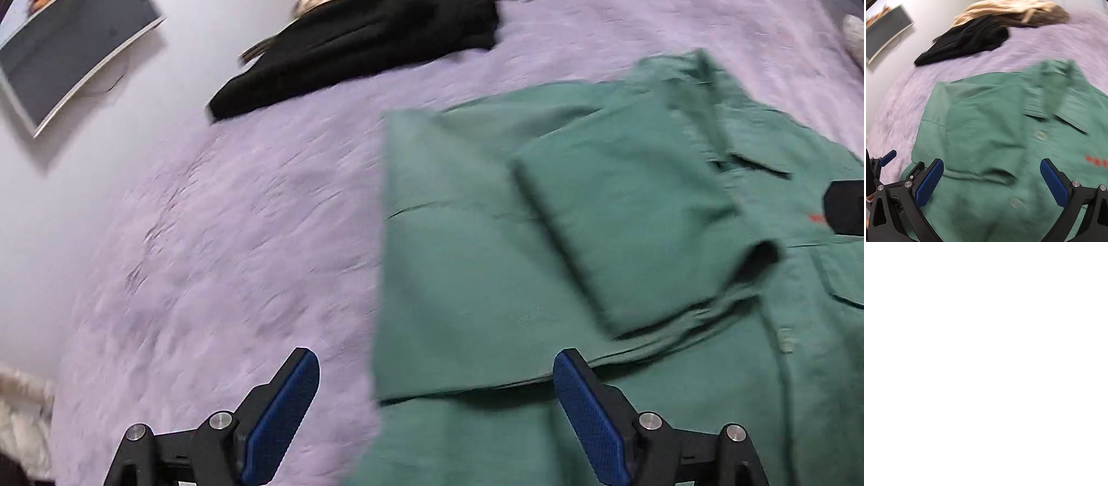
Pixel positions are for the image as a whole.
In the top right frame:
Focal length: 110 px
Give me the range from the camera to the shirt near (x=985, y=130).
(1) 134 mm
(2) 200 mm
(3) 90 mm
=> (2)
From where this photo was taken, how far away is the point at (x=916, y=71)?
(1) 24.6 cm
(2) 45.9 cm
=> (2)
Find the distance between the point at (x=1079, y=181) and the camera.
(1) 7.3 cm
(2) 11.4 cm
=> (2)
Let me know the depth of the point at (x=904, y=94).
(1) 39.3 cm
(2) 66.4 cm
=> (1)
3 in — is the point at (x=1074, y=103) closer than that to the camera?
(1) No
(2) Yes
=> (1)
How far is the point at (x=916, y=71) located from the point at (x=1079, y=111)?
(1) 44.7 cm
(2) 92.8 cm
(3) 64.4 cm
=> (3)
